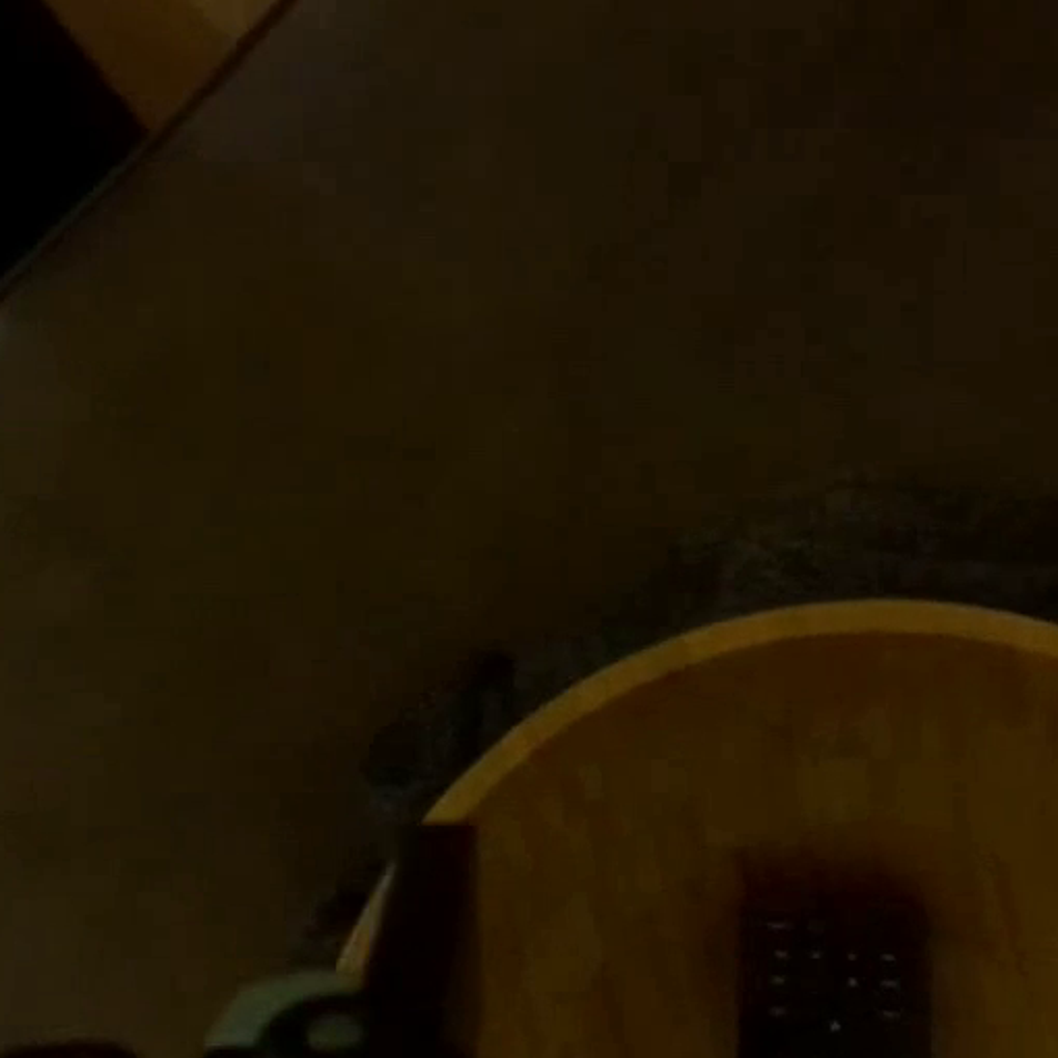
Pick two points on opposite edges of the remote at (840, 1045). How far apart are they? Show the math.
Real size ~ 5.5 cm
Opposite edges: (739, 1045), (932, 1045)
Size in the image = 932 - 739 = 193 px
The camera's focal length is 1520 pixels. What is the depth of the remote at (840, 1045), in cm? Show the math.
Distance from the camera = focal length * real size / size in the image = 1520 * 5.5 / 193 = 43.3 cm
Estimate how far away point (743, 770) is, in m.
0.41
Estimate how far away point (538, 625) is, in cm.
56.2
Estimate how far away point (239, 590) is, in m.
0.58
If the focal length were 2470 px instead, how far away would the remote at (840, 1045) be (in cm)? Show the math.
Distance from the camera = focal length * real size / size in the image = 2470 * 5.5 / 193 = 70.4 cm
